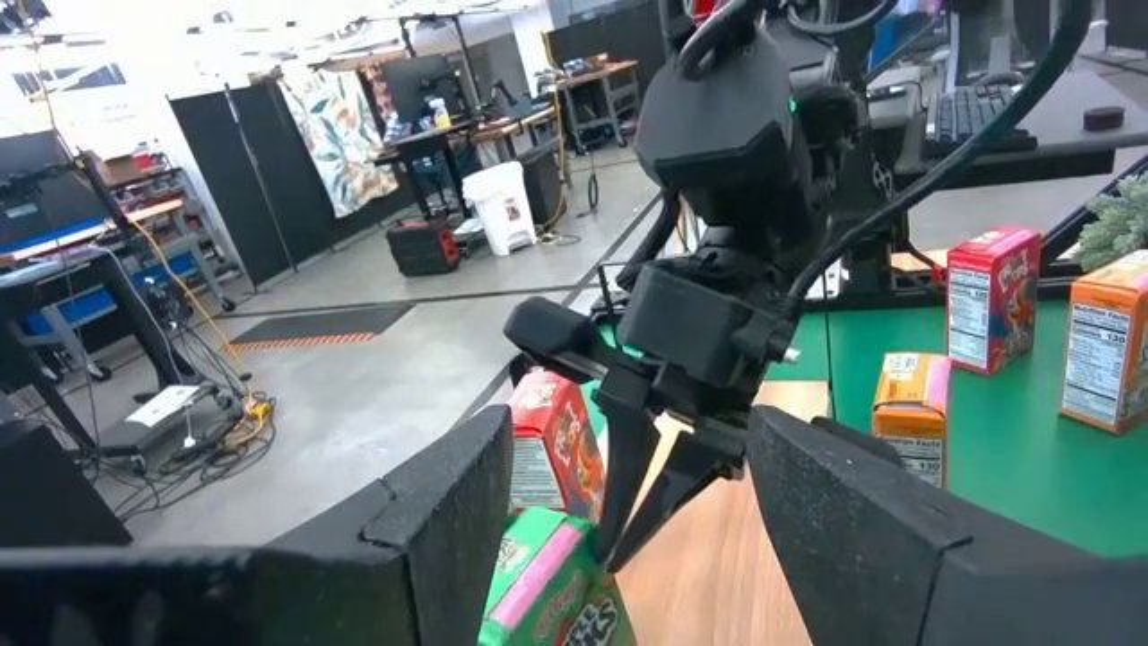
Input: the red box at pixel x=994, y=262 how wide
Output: 8.6 centimeters
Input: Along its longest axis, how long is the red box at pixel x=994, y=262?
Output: 13.4 centimeters
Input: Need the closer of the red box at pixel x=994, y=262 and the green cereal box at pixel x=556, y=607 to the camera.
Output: the green cereal box
